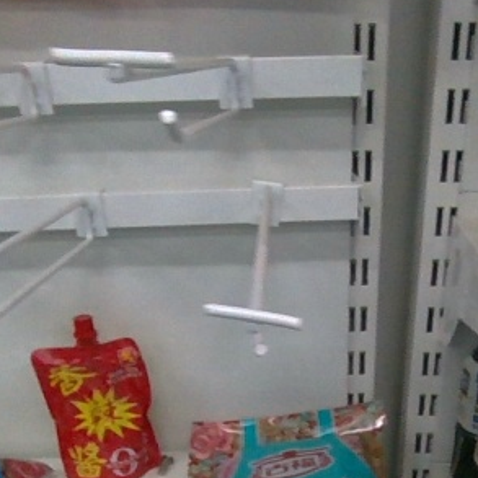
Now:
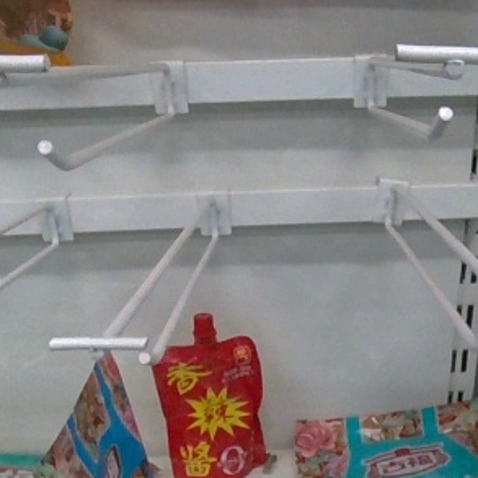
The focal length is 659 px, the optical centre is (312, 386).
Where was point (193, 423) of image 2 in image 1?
[79, 424]
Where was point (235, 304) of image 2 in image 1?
[122, 305]
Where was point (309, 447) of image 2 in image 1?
[204, 449]
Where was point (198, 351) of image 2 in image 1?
[79, 353]
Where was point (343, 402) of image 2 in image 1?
[243, 403]
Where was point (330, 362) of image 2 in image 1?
[224, 364]
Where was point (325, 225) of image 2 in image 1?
[207, 227]
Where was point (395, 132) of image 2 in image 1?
[271, 134]
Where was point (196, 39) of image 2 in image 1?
[59, 41]
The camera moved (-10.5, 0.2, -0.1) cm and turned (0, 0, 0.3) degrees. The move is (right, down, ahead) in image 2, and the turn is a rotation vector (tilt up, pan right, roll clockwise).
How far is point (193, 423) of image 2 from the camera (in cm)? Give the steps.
In image 1: (79, 424)
Lens distortion: small
Without the rotation = (79, 424) rotated by (0, 0, -0.3) degrees = (79, 425)
Shift in x = 79 − 193 = -114 px
Pixels from centre = 79 − 312 = -233 px
Depth = (focal length × move right − pixels from centre × move ahead) / shift = (659 × (-10.5) − (-233) × (-0.1)) / (-114) = (-6919.5 − 23.3) / (-114) = -6942.8 / (-114) = 60.9 cm
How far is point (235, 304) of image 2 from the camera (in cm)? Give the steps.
In image 1: (122, 305)
Lens distortion: small
Without the rotation = (122, 305) rotated by (0, 0, -0.3) degrees = (122, 306)
Shift in x = 122 − 235 = -113 px
Pixels from centre = 122 − 312 = -190 px
Depth = (focal length × move right − pixels from centre × move ahead) / shift = (659 × (-10.5) − (-190) × (-0.1)) / (-113) = (-6919.5 − 19) / (-113) = -6938.5 / (-113) = 61.4 cm
